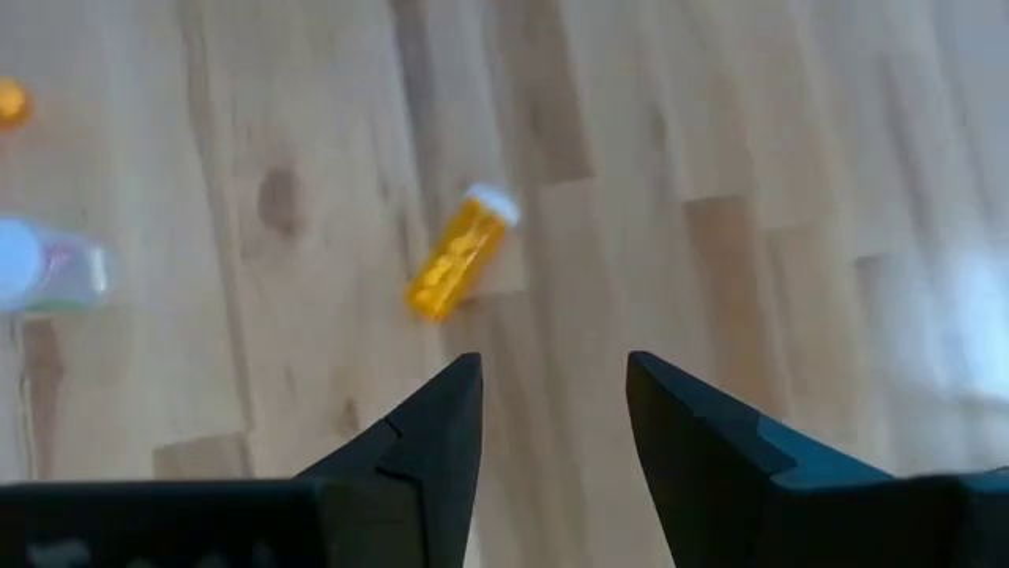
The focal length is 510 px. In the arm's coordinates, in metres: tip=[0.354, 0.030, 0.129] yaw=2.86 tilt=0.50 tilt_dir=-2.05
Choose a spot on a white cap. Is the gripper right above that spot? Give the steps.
White cap: at (22, 254)
Where the gripper would land: (506, 361)
Gap right in the image ≈ -0.172 m
Gap up in the image ≈ 0.037 m
Image right, in the arm's axes = (cos(yaw), sin(yaw)) = (cos(2.86), sin(2.86)) = (-0.961, 0.278)
Image up, in the arm's axes = (-sin(yaw), cos(yaw)) = (-0.278, -0.961)
Move = gap right × image right + gap up × image up = -0.172 × (-0.961, 0.278) + 0.037 × (-0.278, -0.961) = (0.155, -0.083) m
New position = tip + move = (0.354, 0.030) + (0.155, -0.083) = (0.509, -0.053) m
Length of the move = √(0.155² + (-0.083)²) = 0.176 m
Lined up (within 0.02 m)? 0.176 ≥ 0.02, so no
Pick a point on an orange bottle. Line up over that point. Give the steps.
Orange bottle: at (489, 215)
Where the gripper would land: (506, 361)
Gap right in the image ≈ -0.010 m
Gap up in the image ≈ 0.066 m
Image right, in the arm's axes = (cos(yaw), sin(yaw)) = (cos(2.86), sin(2.86)) = (-0.961, 0.278)
Image up, in the arm's axes = (-sin(yaw), cos(yaw)) = (-0.278, -0.961)
Move = gap right × image right + gap up × image up = -0.010 × (-0.961, 0.278) + 0.066 × (-0.278, -0.961) = (-0.009, -0.066) m
New position = tip + move = (0.354, 0.030) + (-0.009, -0.066) = (0.345, -0.036) m
Length of the move = √((-0.009)² + (-0.066)²) = 0.067 m
Lined up before the move (within 0.02 m)? 0.067 ≥ 0.02, so no
